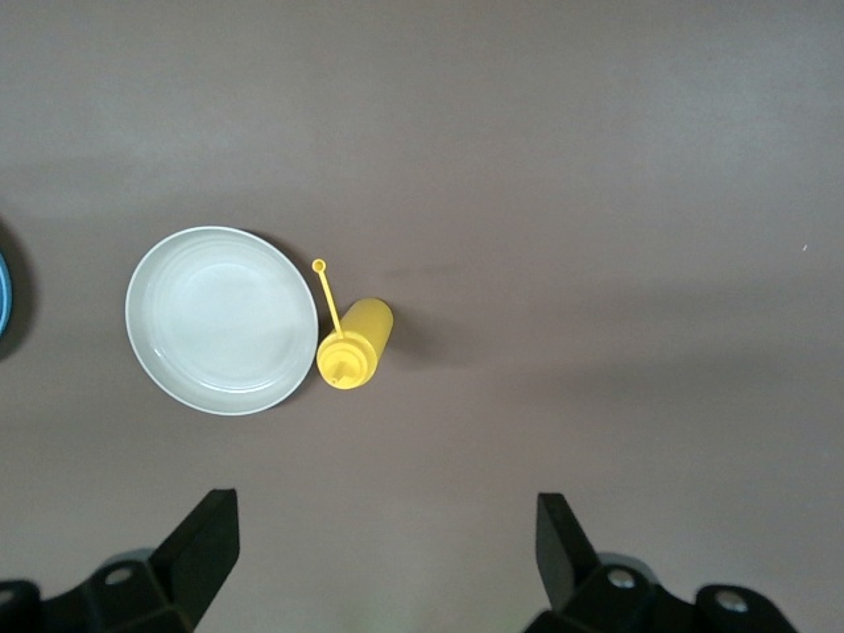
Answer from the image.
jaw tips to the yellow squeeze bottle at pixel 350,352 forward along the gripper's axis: 23 centimetres
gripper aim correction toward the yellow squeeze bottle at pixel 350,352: left: 4 centimetres / up: 1 centimetre
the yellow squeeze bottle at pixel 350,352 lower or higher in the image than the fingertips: higher
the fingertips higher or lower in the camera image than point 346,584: higher
